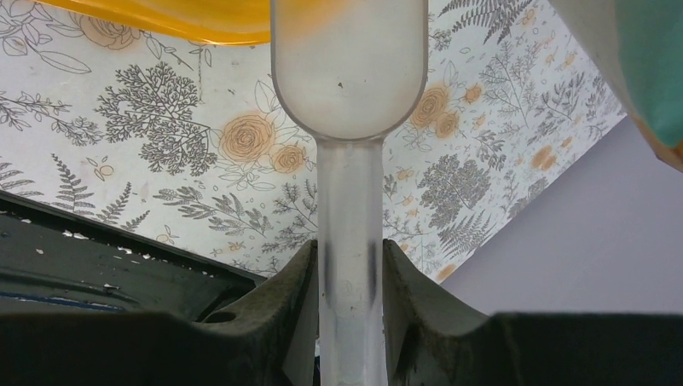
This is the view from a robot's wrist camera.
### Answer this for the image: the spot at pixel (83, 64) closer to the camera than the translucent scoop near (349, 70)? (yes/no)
No.

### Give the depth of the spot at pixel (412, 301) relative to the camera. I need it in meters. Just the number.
0.083

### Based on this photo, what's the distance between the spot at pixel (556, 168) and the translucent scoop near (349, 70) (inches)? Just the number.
23.2

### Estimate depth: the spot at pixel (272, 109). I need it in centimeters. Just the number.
26.6

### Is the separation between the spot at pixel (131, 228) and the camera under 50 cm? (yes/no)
Yes.

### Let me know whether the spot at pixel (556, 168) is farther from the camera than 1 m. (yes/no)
No.

